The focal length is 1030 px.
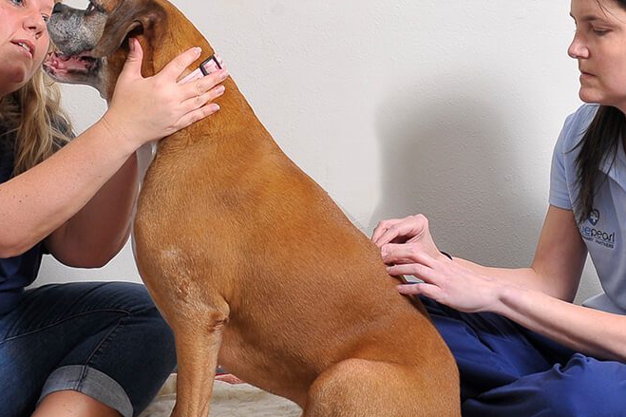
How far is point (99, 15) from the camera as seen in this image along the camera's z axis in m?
2.08

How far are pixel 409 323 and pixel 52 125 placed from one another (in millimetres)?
1055

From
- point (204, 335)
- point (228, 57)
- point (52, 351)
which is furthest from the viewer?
point (228, 57)

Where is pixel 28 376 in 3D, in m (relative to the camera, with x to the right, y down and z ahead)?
(-0.66, 0.39, 2.36)

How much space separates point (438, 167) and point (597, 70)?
86 cm

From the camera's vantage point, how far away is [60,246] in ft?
8.16

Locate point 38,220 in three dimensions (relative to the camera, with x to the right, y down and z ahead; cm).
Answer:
(-53, 2, 197)

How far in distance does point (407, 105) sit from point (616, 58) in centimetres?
88

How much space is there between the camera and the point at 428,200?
2959 mm

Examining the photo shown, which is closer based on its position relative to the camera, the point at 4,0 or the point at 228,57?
the point at 4,0

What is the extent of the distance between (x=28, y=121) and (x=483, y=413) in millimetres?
1230

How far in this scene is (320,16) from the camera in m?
2.85

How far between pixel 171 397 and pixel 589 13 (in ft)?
4.78

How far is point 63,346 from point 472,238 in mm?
1209

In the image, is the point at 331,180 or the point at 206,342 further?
the point at 331,180

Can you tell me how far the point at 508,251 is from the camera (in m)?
2.99

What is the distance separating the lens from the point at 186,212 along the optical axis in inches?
79.4

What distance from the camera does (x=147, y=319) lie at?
250 centimetres

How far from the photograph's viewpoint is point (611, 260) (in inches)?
92.8

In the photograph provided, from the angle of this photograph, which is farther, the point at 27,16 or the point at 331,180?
the point at 331,180

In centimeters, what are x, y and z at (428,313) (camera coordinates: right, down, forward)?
(26, 24, 232)

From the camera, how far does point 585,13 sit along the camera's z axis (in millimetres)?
2126

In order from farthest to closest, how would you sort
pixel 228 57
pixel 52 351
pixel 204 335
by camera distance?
pixel 228 57
pixel 52 351
pixel 204 335
